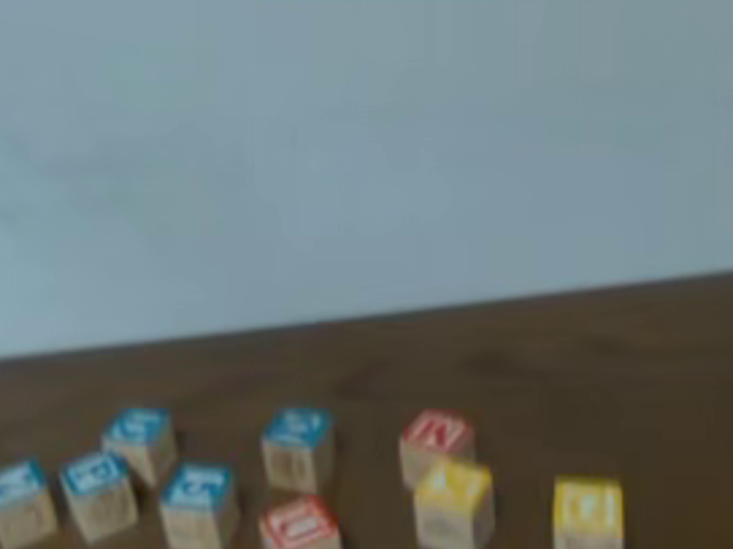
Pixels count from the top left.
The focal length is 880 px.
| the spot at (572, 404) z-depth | 54 cm |
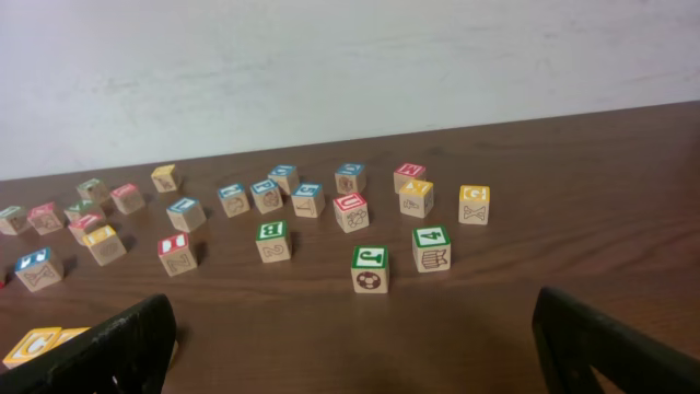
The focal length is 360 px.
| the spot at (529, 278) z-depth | 31 cm |
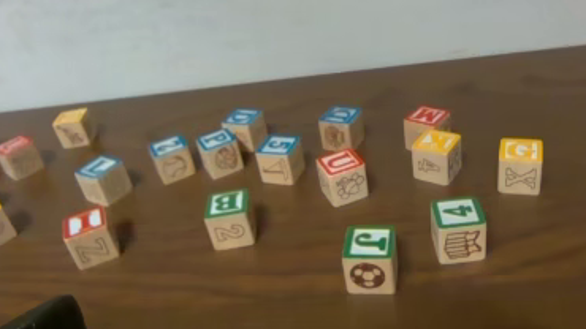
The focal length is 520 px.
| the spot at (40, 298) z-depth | 37 cm |
